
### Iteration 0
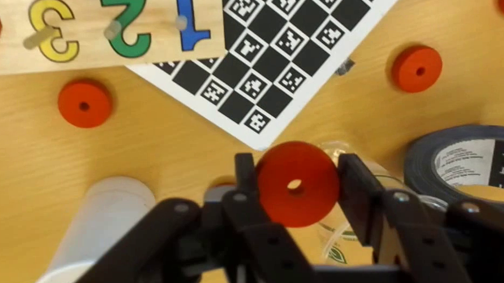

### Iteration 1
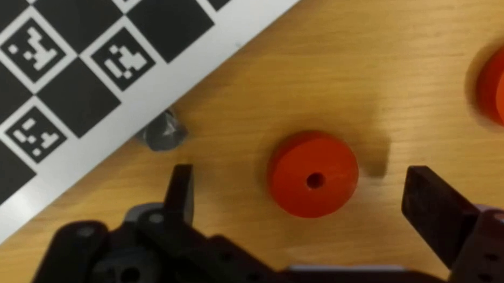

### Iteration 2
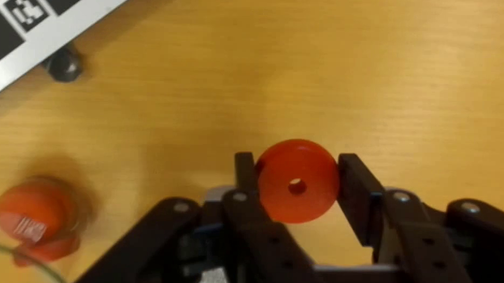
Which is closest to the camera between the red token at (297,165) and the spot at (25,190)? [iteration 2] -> red token at (297,165)
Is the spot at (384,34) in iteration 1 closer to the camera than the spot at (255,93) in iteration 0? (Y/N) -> Y.
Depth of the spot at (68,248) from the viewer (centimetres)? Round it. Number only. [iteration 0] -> 23
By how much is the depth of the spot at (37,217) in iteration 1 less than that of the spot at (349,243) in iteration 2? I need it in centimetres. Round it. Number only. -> 11
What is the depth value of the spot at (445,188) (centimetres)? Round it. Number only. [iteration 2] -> 25
